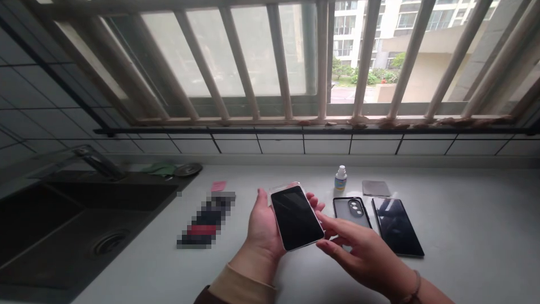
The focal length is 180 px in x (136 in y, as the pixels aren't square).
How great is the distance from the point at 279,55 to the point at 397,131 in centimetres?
41.7

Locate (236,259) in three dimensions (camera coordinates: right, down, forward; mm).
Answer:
(-49, 225, 312)

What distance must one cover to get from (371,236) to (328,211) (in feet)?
0.635

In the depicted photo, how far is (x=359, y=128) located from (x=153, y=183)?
0.694 metres

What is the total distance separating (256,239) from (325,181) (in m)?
0.307

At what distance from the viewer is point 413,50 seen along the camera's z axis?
0.334 meters

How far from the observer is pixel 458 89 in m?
0.559

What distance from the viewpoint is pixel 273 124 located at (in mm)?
570

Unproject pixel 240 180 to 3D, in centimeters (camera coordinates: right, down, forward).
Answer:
(-9.2, 12.2, 63.0)

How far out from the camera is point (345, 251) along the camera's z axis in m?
0.261

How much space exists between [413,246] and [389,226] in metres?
0.061

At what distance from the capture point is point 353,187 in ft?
1.672

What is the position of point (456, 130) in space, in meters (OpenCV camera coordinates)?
(0.530, -0.079, 0.424)

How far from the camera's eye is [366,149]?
556 mm

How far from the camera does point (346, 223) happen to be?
28.8 centimetres

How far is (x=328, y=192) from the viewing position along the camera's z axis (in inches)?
20.20

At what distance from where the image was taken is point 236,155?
0.678m
